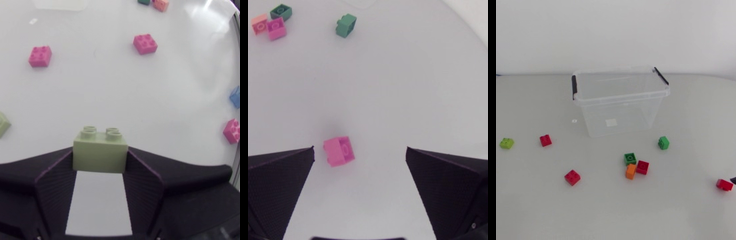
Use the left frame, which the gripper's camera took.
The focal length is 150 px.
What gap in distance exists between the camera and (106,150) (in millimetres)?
89

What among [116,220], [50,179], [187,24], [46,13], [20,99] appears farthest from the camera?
[187,24]

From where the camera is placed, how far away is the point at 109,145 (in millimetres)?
88

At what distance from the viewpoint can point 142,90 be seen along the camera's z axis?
0.225 m

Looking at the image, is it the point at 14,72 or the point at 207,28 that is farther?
the point at 207,28

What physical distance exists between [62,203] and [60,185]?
0.011 metres

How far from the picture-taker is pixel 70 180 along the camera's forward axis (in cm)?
8.1

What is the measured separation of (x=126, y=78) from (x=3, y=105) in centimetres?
20.5

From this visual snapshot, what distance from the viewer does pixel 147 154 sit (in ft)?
0.262

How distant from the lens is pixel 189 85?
0.240 metres

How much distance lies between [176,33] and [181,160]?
0.843 feet

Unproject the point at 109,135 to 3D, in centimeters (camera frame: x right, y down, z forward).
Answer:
(-0.7, 0.9, 9.3)

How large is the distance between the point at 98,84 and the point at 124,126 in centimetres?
7.3

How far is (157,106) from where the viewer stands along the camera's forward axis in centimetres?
22.1

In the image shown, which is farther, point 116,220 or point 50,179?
point 116,220

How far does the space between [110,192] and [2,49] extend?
335 mm

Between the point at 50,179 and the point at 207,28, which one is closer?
the point at 50,179

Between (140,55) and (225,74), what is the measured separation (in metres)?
0.203

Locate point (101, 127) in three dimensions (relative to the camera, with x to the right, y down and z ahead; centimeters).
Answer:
(-2.5, 1.0, 20.2)

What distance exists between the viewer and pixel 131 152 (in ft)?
0.280

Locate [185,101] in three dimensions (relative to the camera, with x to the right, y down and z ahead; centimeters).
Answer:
(10.7, -2.8, 22.9)

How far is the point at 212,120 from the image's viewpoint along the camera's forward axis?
0.748 feet

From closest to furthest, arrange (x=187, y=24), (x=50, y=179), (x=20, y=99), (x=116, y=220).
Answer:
(x=50, y=179), (x=116, y=220), (x=20, y=99), (x=187, y=24)
